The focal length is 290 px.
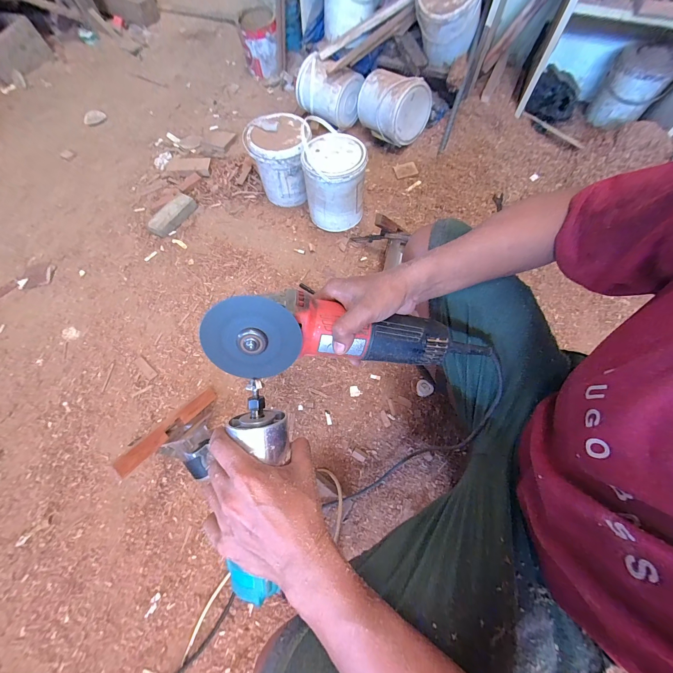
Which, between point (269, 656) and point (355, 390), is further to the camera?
point (355, 390)

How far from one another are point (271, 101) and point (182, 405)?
1.490 meters

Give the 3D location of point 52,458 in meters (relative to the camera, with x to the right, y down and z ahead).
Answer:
(-0.663, 0.285, 0.679)

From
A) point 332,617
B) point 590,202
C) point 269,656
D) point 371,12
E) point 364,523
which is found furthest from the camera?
point 371,12

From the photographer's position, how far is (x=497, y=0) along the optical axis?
1.012m

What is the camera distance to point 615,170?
39.71 inches

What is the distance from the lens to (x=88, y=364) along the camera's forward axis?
0.784 m

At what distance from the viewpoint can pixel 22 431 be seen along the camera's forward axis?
716mm

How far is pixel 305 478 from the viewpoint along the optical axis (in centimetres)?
27.9

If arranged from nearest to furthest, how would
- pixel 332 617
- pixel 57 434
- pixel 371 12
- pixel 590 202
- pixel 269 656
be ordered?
1. pixel 332 617
2. pixel 269 656
3. pixel 590 202
4. pixel 57 434
5. pixel 371 12

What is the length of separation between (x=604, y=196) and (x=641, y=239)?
83 millimetres

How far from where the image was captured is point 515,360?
16.25 inches

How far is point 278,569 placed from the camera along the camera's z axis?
0.240 meters

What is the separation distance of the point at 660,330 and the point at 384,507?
559 millimetres

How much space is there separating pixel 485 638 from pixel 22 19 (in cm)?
302.0

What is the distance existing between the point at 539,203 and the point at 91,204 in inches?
56.56

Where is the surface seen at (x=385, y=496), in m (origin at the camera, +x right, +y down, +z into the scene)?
(0.105, 0.341, 0.621)

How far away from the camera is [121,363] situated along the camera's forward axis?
781mm

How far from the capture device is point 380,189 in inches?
41.37

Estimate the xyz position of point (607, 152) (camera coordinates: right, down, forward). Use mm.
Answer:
(948, -643, 1019)

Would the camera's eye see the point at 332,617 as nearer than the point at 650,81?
Yes

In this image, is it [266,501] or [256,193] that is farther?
[256,193]

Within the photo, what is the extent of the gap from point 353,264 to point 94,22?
232.4cm
